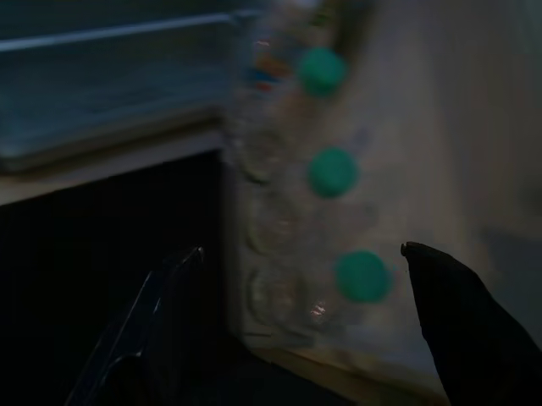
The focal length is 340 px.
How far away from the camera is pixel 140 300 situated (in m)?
0.077

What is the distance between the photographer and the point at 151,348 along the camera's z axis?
0.228 feet

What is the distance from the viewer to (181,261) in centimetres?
9.4

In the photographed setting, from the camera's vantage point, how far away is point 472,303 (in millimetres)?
77

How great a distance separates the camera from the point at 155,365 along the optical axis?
6.9cm

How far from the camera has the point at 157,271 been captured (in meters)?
0.089

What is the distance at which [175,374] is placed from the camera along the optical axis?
0.077 meters

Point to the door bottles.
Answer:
[335,172]
